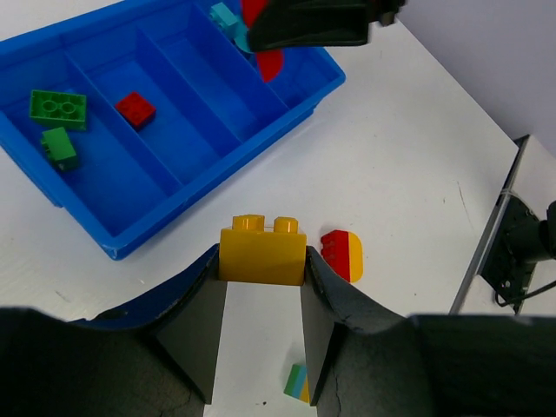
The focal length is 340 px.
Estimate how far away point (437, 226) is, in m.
0.53
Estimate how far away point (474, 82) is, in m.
0.70
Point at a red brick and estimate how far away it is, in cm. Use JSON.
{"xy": [135, 108], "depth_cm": 37.3}
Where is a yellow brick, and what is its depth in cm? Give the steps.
Location: (260, 251)
Endpoints: (219, 246), (305, 252)
Apparent span = sqrt((305 - 219)^2 + (252 - 246)^2) = 86 px
Physical span: about 3.1 cm
Depth = focal length * physical span / apparent span = 340 * 3.1 / 86 = 12.3 cm
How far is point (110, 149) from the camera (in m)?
0.37
